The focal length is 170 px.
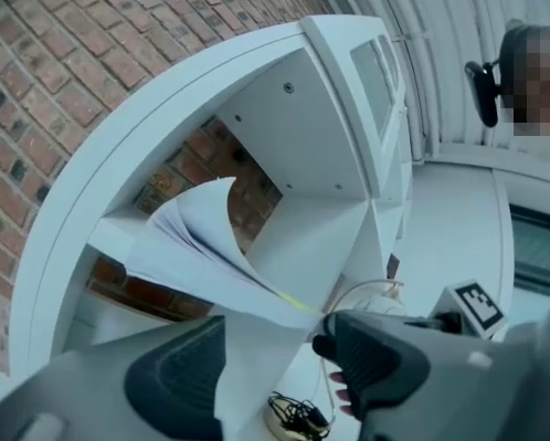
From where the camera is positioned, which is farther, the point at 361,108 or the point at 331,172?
the point at 331,172

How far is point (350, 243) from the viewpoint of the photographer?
0.265 meters

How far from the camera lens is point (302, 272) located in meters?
0.277

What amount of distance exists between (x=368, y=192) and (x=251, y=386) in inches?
15.43

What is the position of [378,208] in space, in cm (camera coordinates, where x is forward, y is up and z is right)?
(70.4, 6.3, 48.1)

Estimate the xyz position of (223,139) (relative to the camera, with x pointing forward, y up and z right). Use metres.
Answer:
(0.403, 0.209, -0.132)

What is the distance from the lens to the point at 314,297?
237mm

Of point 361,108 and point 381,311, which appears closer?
point 361,108

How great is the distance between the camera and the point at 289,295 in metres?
0.262

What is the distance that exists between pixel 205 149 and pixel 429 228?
1470mm

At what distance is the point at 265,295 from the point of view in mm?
94

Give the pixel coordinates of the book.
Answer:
(199, 249)

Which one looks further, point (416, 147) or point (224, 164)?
point (416, 147)

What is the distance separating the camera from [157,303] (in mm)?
332

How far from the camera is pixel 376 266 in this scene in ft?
1.775

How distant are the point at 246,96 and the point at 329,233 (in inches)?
10.63

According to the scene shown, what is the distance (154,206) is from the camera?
0.320m

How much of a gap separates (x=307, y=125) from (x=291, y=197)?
0.703 ft
